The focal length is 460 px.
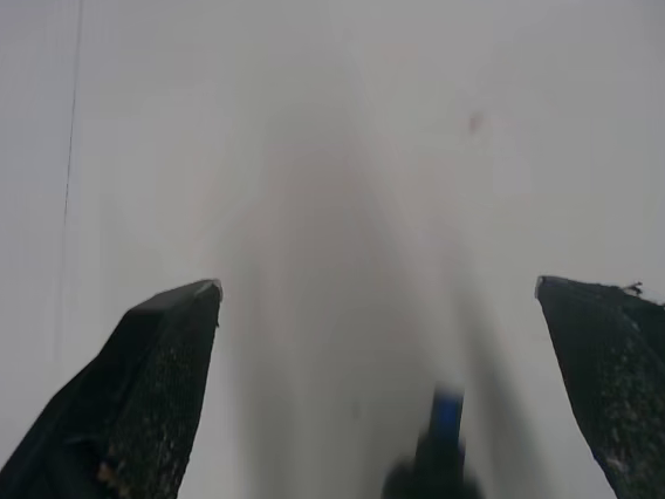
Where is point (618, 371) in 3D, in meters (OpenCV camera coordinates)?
(0.045, 0.019, 0.071)

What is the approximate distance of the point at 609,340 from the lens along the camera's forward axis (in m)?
0.074

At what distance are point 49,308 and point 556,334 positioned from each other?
0.256 meters

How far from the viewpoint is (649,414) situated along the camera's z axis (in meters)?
0.065

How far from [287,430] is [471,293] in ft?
0.293

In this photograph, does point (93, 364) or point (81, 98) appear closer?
point (93, 364)

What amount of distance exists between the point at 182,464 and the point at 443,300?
5.04 inches

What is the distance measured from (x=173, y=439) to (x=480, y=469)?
0.359 ft

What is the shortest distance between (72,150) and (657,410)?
0.311m

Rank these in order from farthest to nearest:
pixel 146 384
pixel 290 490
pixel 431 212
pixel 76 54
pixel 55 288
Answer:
pixel 76 54
pixel 55 288
pixel 431 212
pixel 290 490
pixel 146 384

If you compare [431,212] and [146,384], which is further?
[431,212]

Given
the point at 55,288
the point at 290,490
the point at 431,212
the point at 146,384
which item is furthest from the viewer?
the point at 55,288

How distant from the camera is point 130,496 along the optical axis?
6.1 centimetres

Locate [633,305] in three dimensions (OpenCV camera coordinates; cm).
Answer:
(4.9, 0.9, 7.2)

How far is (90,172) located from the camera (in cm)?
27.2

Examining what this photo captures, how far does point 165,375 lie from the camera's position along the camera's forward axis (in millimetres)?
71

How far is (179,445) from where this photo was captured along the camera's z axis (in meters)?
0.076

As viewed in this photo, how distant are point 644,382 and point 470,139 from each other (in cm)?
15.2

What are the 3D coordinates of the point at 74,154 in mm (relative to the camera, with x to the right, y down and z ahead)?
(-156, -58, 281)

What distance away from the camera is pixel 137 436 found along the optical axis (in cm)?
6.2

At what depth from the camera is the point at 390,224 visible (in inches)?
7.91

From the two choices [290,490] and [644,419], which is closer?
[644,419]

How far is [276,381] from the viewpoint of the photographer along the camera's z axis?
0.620 feet
